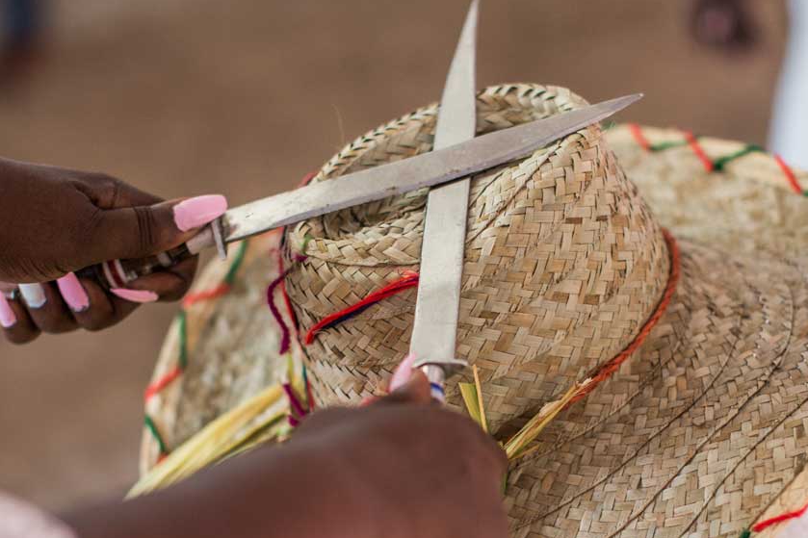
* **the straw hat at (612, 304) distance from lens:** 0.915 m
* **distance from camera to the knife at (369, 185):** 0.922 m
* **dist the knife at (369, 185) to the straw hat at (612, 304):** 0.134 m
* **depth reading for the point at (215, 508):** 0.678 m
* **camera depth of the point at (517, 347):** 0.903 m
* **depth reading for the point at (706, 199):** 1.073 m
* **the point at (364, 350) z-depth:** 0.907 m
